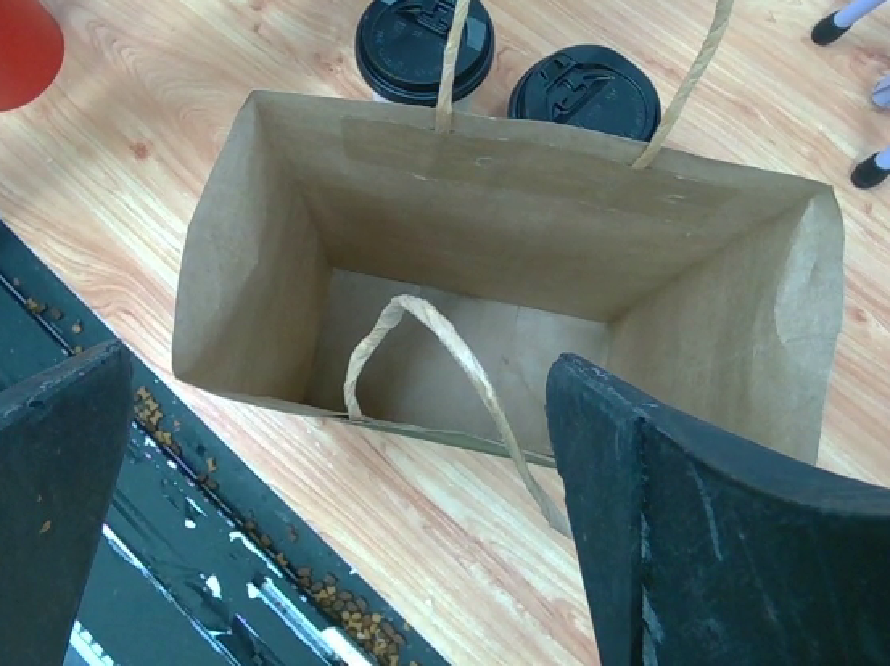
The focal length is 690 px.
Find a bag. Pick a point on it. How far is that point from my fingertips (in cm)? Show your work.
Where the fingertips would meet: pixel (337, 359), depth ≈ 14.9 cm
Bag: pixel (630, 254), depth ≈ 34.1 cm
Ahead = object depth − fingertip depth = 34.1 − 14.9 = 19.2 cm
Right of the fingertips ≈ 13.7 cm
Down from the fingertips ≈ -2.8 cm
Straight-line distance = √(ahead² + right² + down²) = √(19.2² + 13.7² + (-2.8)²) = 23.8 cm
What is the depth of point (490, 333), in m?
0.50
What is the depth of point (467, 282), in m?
0.46
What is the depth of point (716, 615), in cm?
7.5
